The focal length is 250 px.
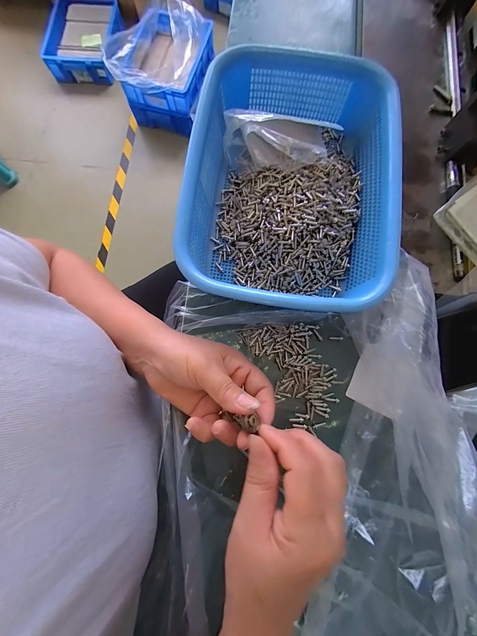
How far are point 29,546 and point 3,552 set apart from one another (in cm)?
1.2

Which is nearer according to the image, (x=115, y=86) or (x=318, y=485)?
(x=318, y=485)

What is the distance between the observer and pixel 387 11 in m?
0.352

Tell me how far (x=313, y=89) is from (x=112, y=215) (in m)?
1.148

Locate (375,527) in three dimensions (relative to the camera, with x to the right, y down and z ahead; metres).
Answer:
(0.130, 0.199, 0.241)

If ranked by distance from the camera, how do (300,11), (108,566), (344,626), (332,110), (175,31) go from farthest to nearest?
(175,31), (300,11), (332,110), (344,626), (108,566)

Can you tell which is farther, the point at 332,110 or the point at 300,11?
the point at 300,11

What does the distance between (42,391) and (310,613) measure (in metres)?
0.272

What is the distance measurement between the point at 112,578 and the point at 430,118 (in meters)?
0.571

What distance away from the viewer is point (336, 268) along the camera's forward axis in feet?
0.964

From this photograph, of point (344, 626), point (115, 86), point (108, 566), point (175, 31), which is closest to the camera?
point (108, 566)

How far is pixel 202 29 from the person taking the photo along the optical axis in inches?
42.88

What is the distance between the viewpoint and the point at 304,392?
275mm

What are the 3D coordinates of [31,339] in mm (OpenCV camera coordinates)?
(-148, 15, 181)

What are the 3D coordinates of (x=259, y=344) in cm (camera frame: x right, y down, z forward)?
(2.4, 3.0, 28.5)

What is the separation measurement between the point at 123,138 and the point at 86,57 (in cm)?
39.1

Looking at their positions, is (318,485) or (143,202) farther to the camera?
(143,202)

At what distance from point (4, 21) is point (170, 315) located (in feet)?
8.828

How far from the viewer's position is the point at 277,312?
27.6 cm

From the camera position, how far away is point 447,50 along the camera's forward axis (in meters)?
0.353

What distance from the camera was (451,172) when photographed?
30.6 cm

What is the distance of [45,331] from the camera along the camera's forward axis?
0.642 ft

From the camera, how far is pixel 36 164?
1212 millimetres
